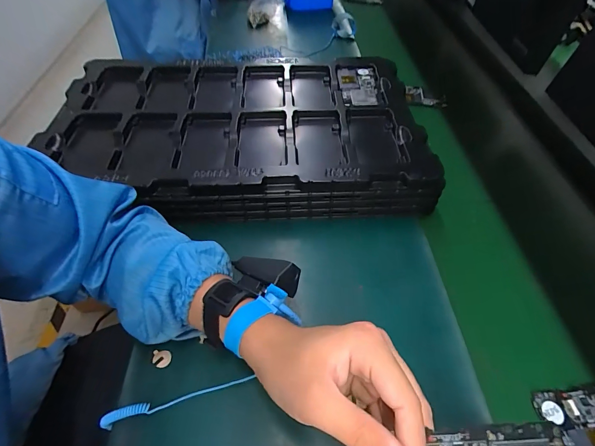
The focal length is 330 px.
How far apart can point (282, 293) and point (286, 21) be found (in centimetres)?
80.2

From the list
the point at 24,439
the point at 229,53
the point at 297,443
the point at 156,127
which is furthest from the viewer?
the point at 229,53

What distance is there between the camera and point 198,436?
0.302m

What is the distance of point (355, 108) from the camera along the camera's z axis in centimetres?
53.5

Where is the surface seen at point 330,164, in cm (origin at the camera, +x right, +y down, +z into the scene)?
(4.4, -7.8, 44.0)

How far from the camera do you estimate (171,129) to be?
0.497m

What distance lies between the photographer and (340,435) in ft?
0.664

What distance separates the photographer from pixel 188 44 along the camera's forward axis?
3.270ft

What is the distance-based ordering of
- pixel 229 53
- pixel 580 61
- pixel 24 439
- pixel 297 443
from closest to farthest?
pixel 297 443, pixel 24 439, pixel 580 61, pixel 229 53

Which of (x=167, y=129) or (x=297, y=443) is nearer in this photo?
(x=297, y=443)

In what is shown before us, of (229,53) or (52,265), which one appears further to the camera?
(229,53)

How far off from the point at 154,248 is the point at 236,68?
38.2cm

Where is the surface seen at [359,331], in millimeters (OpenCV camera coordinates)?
(43, 75, 228)

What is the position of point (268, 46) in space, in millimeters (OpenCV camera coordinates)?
(-65, -393, 737)

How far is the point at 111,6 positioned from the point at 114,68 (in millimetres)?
717

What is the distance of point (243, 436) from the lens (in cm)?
30.4

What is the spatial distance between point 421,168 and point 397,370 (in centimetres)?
29.5

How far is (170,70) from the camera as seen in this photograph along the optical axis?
0.595 m

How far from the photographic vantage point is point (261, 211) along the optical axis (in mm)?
454

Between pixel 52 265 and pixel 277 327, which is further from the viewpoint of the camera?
pixel 52 265

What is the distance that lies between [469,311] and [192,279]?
451 millimetres

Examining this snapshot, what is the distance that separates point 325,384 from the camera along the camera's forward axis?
213 mm

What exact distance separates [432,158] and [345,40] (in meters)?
0.505
